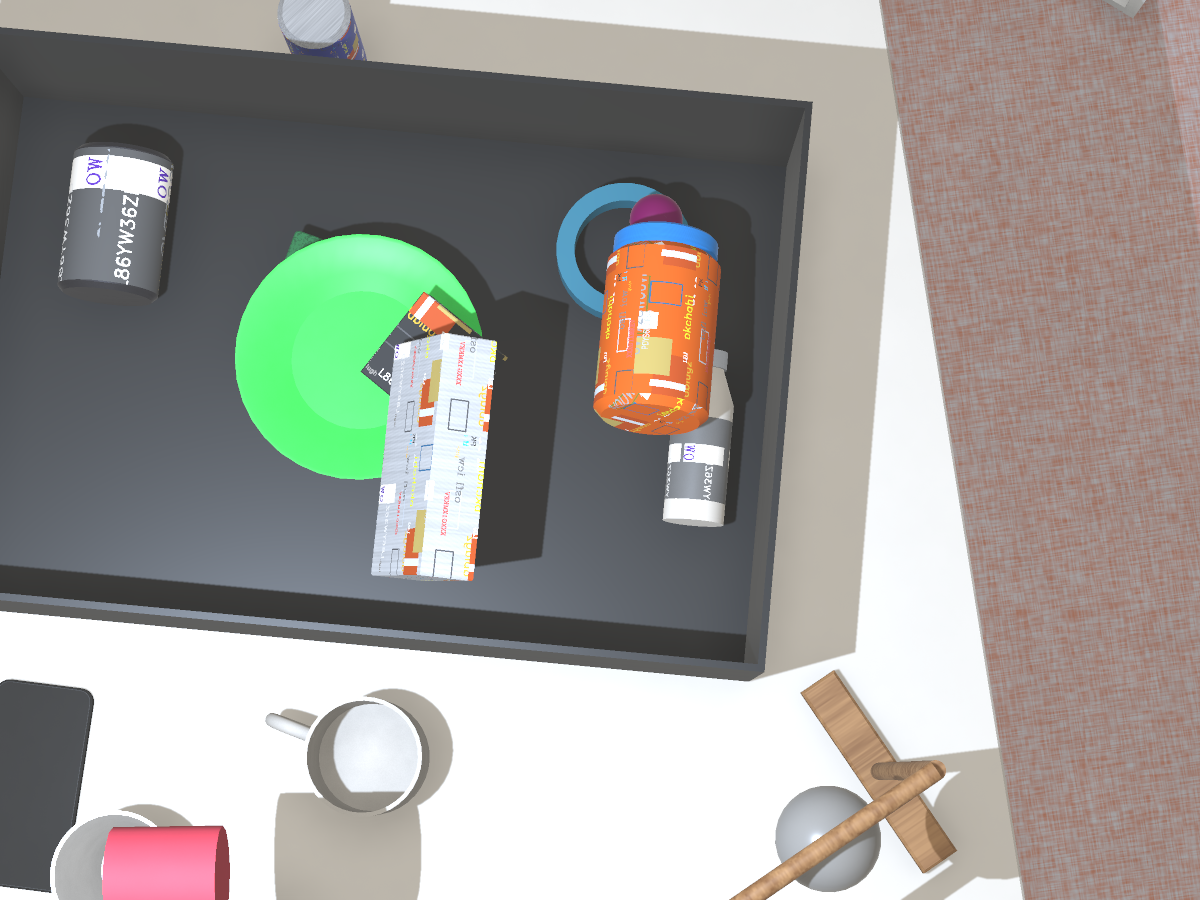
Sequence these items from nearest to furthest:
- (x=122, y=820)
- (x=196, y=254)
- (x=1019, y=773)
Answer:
(x=122, y=820)
(x=196, y=254)
(x=1019, y=773)

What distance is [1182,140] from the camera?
8.692 feet

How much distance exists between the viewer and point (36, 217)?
1862mm

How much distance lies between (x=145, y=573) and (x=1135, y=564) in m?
1.188

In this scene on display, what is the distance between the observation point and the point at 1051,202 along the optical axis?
264.0cm

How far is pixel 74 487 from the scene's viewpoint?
6.019 ft

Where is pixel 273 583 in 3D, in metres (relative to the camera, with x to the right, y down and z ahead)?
(-0.245, 0.100, 1.825)

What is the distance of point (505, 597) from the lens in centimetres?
182.4

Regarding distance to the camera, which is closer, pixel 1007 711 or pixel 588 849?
pixel 588 849

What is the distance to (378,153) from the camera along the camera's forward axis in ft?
6.132

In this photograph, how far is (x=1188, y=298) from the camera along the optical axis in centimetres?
262.6

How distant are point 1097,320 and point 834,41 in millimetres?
838

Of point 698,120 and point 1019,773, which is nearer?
point 698,120

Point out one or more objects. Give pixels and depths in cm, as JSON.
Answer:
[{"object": "mug", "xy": [361, 755], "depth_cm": 180.7}, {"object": "jar", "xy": [658, 329], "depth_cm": 173.2}]

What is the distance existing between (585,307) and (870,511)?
26.5cm

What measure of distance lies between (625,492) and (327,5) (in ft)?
1.382

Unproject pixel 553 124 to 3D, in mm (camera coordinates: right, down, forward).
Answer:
(-35, -242, 1809)

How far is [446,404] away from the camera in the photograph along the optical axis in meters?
1.663
